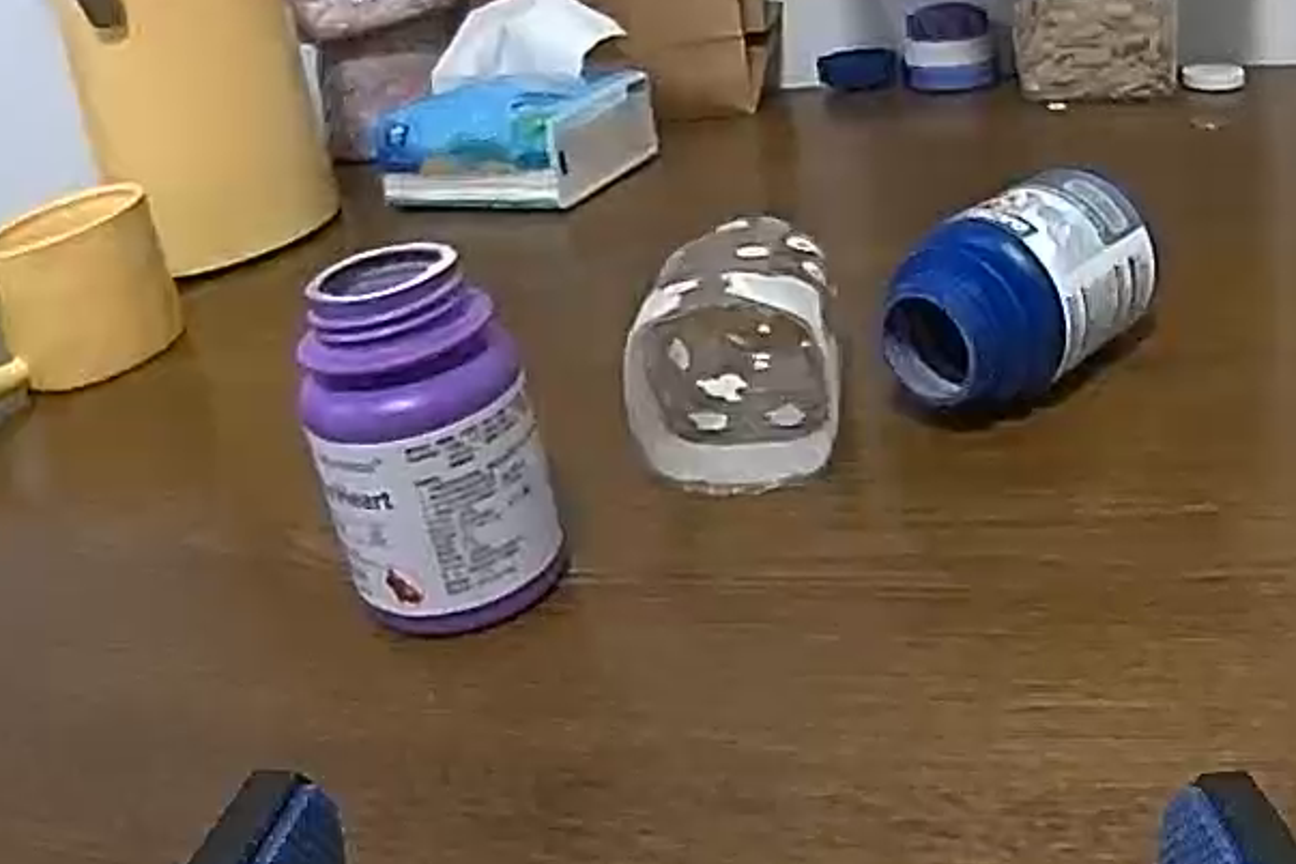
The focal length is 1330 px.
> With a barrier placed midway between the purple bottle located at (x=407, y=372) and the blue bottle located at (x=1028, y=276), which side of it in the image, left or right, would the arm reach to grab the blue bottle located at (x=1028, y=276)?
right
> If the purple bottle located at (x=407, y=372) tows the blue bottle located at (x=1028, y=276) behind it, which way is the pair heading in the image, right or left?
left
